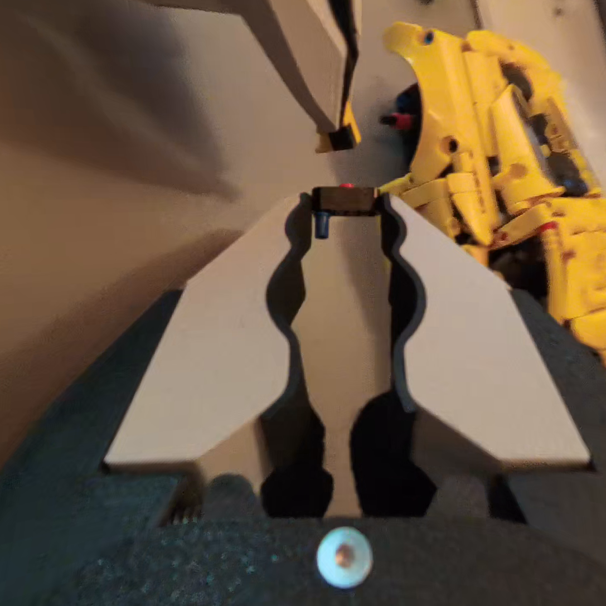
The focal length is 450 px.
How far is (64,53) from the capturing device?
14.5cm

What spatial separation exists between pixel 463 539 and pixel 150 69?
0.552 feet

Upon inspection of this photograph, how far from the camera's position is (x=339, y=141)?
0.142 meters

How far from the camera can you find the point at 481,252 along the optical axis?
0.560 ft

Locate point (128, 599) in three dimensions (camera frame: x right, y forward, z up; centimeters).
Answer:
(-1.7, 5.3, -3.0)

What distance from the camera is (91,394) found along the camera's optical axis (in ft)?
0.262

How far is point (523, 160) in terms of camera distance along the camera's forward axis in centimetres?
16.8

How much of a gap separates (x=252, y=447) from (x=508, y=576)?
0.123ft

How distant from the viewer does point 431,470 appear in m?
0.074

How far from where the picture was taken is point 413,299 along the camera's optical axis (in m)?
0.096

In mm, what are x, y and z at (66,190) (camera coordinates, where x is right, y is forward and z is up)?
(-70, 142, 36)

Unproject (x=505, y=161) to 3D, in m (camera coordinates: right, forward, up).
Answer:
(0.085, 0.170, 0.059)

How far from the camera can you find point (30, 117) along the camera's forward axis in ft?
0.457

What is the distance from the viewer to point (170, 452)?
0.070 m
